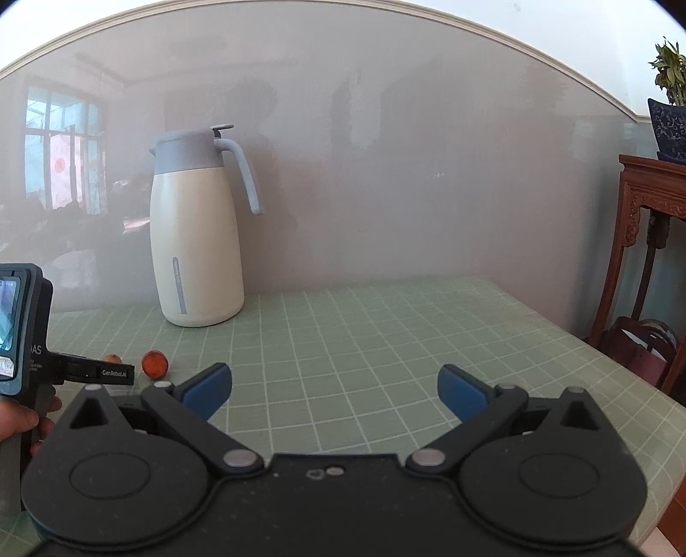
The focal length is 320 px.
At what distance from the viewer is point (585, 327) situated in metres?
0.81

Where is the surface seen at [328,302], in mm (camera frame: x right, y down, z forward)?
(-10, 16, 490)

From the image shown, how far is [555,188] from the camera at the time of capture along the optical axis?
0.61 metres

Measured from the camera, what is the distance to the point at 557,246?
26.28 inches

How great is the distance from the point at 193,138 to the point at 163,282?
0.640ft

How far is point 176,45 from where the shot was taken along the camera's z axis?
0.37 m

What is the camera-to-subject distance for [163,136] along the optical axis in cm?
33.8

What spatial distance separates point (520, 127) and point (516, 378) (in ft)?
1.83

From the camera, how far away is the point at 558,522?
3.2 centimetres

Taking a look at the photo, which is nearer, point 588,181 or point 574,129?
point 574,129

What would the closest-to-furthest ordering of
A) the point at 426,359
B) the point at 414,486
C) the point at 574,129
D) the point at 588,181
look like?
the point at 414,486 → the point at 426,359 → the point at 574,129 → the point at 588,181

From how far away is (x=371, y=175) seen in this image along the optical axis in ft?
1.71

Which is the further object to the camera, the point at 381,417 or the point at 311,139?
the point at 311,139

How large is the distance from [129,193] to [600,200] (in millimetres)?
1149

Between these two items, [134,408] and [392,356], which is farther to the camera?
[392,356]

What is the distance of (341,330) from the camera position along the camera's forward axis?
410 mm

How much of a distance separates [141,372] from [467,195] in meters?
0.62

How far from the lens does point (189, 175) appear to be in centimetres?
35.2

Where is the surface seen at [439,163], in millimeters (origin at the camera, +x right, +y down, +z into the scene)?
(193, -239, 538)

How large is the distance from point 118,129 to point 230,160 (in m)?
0.23

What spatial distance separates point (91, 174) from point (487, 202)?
758 millimetres

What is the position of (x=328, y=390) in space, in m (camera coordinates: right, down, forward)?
(-0.007, 0.095, 0.299)

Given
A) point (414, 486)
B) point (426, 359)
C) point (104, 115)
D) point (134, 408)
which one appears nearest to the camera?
point (414, 486)
